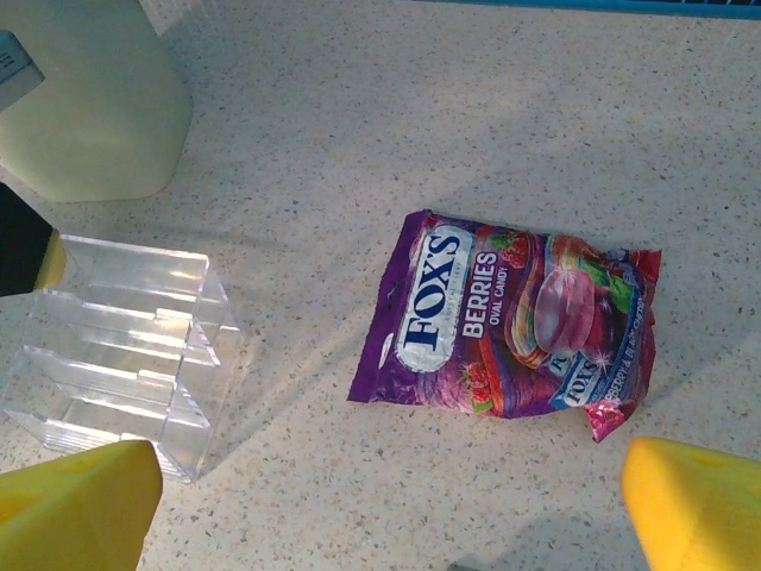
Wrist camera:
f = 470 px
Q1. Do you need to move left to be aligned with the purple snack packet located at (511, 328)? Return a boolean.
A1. false

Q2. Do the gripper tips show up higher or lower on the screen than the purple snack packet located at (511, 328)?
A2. Lower.

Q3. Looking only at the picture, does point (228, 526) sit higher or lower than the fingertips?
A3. Lower.

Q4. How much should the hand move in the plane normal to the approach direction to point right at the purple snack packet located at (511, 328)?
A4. Right 6.7 centimeters, down 5.6 centimeters.

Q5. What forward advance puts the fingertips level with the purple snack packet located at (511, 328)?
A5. Roughly 14.6 centimeters.

